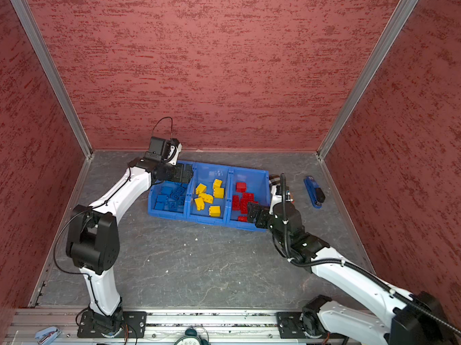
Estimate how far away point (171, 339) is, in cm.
74.0
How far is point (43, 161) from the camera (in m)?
0.92
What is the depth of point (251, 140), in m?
1.21
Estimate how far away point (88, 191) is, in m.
1.09
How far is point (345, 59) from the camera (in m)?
0.91
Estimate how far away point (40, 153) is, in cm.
89.9
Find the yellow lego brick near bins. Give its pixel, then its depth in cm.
(217, 187), 106.7 cm
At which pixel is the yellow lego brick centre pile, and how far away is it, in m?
(218, 192), 1.049 m
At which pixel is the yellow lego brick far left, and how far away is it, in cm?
(206, 198), 104.0 cm
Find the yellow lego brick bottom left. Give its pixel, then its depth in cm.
(214, 211), 98.9 cm
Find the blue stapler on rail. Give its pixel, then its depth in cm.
(43, 337), 72.7 cm
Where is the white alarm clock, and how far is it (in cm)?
(191, 344), 69.3 cm
